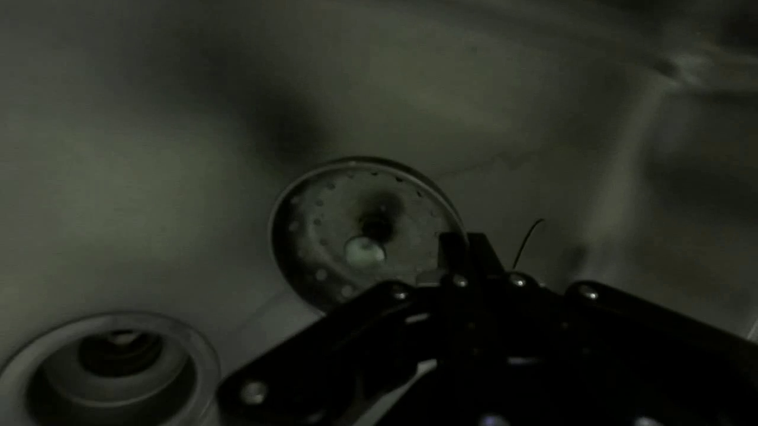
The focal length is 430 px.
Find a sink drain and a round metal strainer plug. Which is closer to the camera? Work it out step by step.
Sink drain: pixel (119, 368), depth ≈ 29.8 cm
Round metal strainer plug: pixel (362, 216), depth ≈ 17.5 cm
Comparison: 17.5 < 29.8
Closer to the camera: round metal strainer plug
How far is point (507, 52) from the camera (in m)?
0.262
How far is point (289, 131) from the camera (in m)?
0.233
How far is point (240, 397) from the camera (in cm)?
8.3
